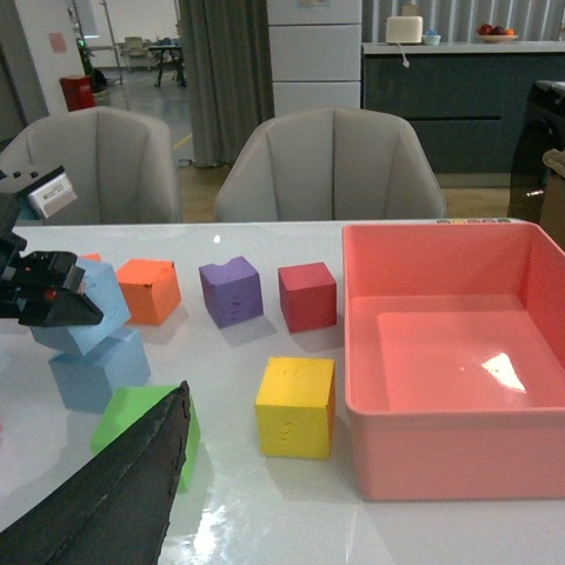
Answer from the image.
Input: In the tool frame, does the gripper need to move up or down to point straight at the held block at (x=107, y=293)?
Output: down
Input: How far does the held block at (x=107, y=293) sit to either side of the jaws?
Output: left by 20.6 centimeters
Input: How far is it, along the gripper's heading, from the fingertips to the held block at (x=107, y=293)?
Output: ~28.4 centimeters
